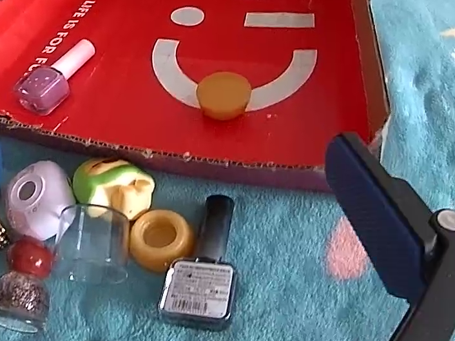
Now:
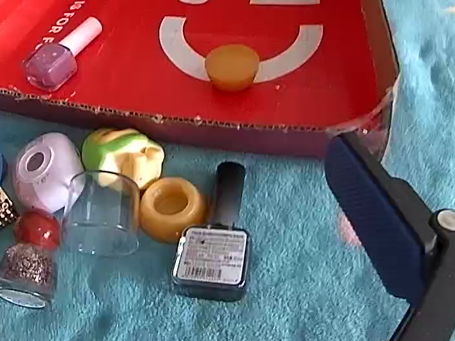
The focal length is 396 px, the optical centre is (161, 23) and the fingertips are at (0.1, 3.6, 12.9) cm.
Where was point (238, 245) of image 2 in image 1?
[224, 279]
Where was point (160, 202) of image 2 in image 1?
[149, 233]
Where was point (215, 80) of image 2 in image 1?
[206, 108]
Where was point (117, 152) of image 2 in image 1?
[107, 185]
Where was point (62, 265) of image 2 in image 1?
[53, 293]
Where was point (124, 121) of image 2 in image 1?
[114, 153]
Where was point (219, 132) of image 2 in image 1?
[208, 168]
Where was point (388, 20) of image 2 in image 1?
[381, 49]
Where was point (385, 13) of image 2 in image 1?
[379, 43]
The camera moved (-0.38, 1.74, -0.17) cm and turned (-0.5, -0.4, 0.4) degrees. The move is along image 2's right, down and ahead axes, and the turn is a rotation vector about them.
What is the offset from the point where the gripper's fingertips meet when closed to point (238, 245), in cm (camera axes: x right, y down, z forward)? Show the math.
Same point in image 1: (224, 279)
Lens distortion: too large to triangulate
Estimated depth ≈ 16.1 cm
Right of the camera ≈ 3.6 cm
Down from the camera ≈ 10.3 cm
Offset = (right, down, depth) − fingertips = (3.6, 10.3, 16.1) − (0.1, 3.6, 12.9) = (3.5, 6.7, 3.2) cm
Would the fingertips close on that exact spot? no
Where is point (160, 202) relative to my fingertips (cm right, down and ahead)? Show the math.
Same point in image 1: (149, 233)
Lens distortion: too large to triangulate
Estimated depth ≈ 19.6 cm
Right of the camera ≈ -0.1 cm
Down from the camera ≈ 9.5 cm
Offset = (right, down, depth) − fingertips = (-0.1, 9.5, 19.6) − (0.1, 3.6, 12.9) = (-0.2, 5.9, 6.7) cm
Would the fingertips close on that exact spot? no
